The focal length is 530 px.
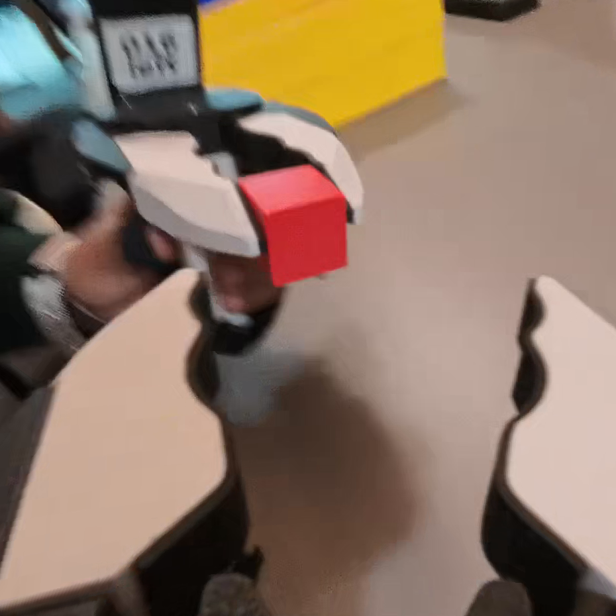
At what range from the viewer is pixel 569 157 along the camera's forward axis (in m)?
0.352

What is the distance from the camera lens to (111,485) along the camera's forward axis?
0.076 metres

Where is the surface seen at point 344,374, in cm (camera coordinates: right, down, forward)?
(2.1, 3.5, 27.6)

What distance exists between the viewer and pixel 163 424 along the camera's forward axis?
0.085 metres

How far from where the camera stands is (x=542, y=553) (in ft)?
0.214

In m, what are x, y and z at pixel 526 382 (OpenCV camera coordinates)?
(0.042, 0.014, 0.098)

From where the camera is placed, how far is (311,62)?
0.467 metres

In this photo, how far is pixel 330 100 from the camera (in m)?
0.495

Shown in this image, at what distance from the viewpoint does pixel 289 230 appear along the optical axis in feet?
0.507

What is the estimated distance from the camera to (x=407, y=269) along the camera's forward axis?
32.3 centimetres

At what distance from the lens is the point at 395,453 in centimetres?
23.1

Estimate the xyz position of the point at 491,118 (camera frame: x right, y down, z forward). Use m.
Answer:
(0.158, -0.159, 0.431)
